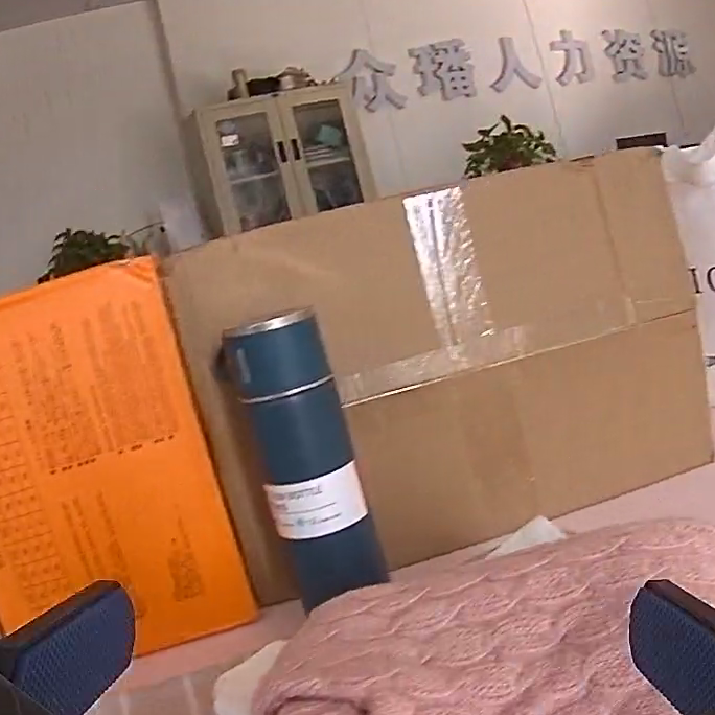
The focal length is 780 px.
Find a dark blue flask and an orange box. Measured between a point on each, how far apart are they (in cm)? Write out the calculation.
Dark blue flask: pixel (308, 459), depth ≈ 49.6 cm
Orange box: pixel (89, 438), depth ≈ 53.0 cm
Difference across the image ≈ 16.1 cm
Depth difference = 53.0 − 49.6 = 3.4 cm
Total distance = √(difference across the image² + depth difference²) = √(16.1² + 3.4²) = 16.5 cm
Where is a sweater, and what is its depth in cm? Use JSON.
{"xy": [507, 668], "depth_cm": 27.6}
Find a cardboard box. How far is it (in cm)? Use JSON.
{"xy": [507, 354], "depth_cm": 59.5}
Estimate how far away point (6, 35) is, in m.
3.502
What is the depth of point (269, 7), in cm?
398.4
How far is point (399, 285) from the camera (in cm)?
57.2
